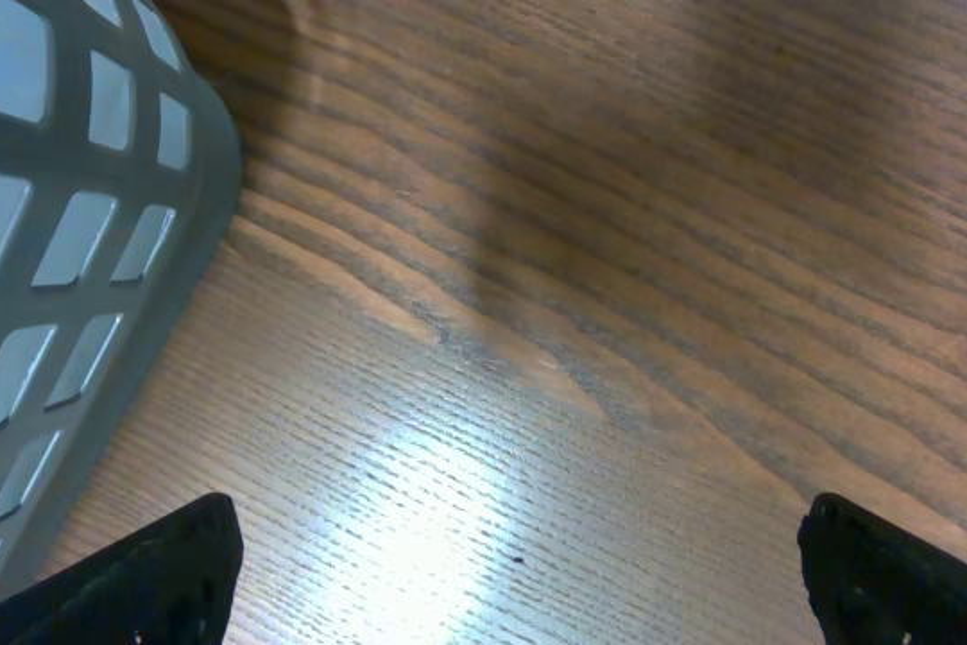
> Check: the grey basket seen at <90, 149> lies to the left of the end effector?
yes
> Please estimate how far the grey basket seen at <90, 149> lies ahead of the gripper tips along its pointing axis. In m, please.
0.052 m more.
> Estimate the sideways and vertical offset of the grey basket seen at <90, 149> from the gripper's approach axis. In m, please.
Move 0.088 m to the left and 0.052 m up.
